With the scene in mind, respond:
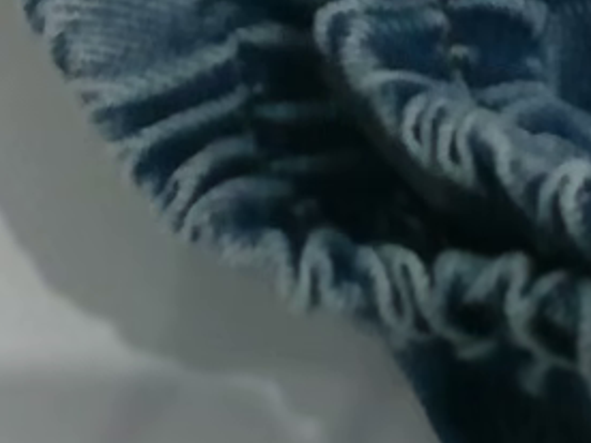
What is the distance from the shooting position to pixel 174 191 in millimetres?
141

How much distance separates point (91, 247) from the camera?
160 millimetres

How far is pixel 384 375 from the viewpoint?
0.556ft

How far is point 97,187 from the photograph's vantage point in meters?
0.16

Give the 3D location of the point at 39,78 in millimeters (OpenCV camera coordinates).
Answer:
(-31, -18, 162)

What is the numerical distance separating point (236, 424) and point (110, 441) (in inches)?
0.62

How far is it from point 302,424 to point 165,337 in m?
0.02

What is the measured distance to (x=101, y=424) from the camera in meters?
0.15

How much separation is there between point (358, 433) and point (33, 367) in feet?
0.14

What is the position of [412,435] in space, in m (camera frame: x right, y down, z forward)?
(0.015, 0.028, 0.169)

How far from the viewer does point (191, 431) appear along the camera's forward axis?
159mm

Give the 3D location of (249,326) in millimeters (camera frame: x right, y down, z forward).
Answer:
(-6, 13, 165)

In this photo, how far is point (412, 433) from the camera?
169 millimetres

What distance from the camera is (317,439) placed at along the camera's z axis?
165 millimetres

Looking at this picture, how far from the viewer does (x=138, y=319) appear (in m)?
0.16
